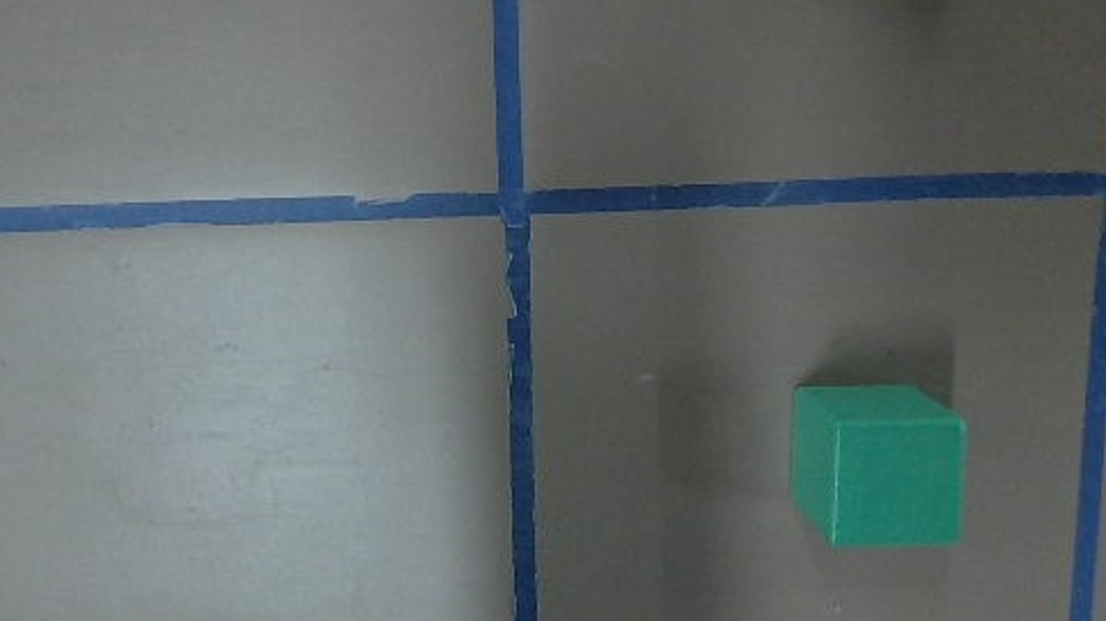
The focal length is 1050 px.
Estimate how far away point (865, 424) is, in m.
0.39
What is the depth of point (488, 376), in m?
0.43
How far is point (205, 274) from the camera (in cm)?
42.6
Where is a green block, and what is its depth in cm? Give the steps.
Location: (877, 451)
Edges: (793, 466), (963, 466)
Size in pixels = 963 − 793 = 170 px
Physical size ≈ 6.5 cm
Distance from the camera = focal length × physical size ÷ size in pixels = 1050 × 6.5 ÷ 170 = 40.1 cm
